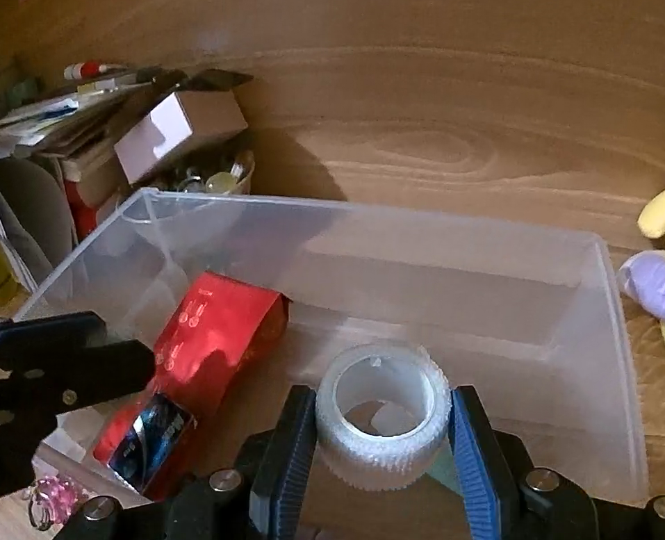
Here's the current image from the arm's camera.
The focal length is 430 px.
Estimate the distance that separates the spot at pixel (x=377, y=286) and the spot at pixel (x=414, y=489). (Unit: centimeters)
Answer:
11 centimeters
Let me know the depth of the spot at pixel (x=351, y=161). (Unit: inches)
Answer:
Approximately 12 inches.
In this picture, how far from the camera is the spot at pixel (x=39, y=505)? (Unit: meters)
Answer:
0.17 meters.
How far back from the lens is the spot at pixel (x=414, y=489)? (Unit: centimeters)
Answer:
Depth: 16 centimeters.
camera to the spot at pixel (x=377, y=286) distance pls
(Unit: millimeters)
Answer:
229 millimeters or so.
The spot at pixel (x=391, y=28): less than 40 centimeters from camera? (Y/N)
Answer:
Y
